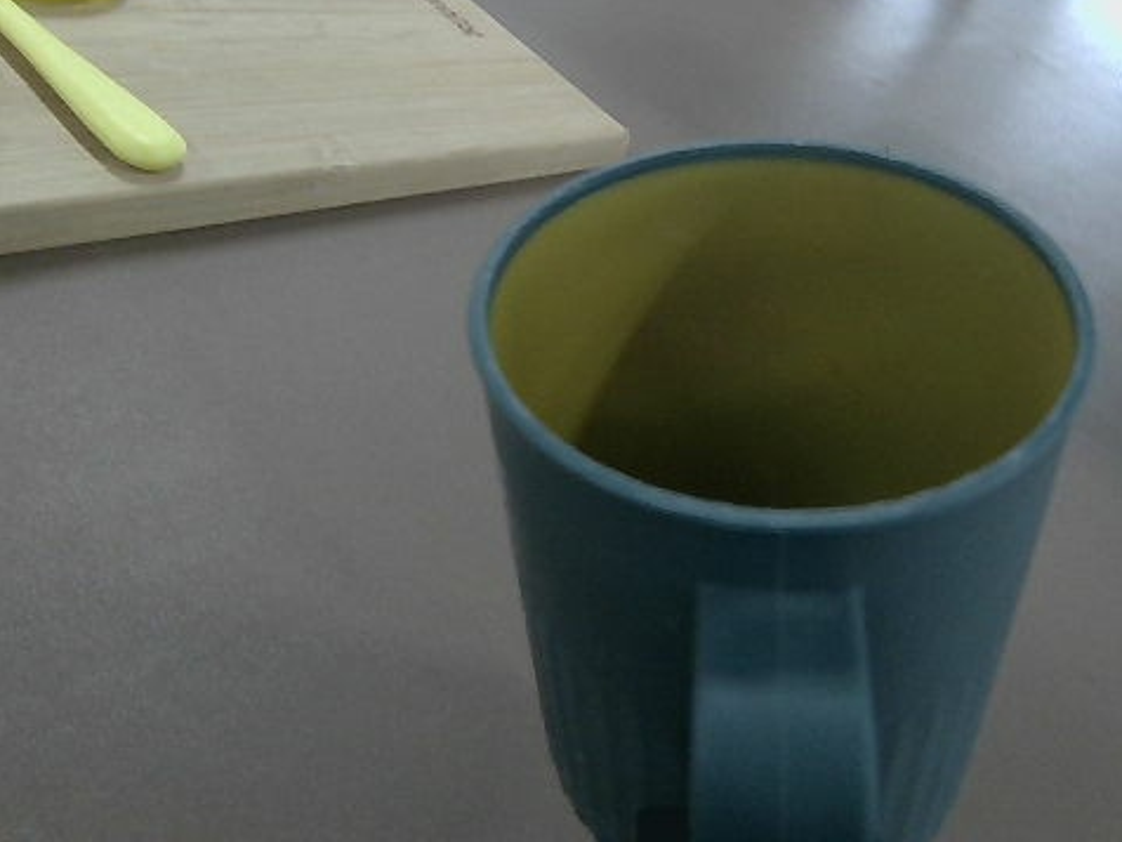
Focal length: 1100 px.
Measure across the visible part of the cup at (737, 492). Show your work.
Physical span ≈ 6.1 cm
Edge pixels: (505, 492), (1047, 492)
Span in pixels = 1047 - 505 = 542 px
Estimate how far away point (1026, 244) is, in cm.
13.9
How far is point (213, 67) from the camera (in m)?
0.389
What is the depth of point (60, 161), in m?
0.314
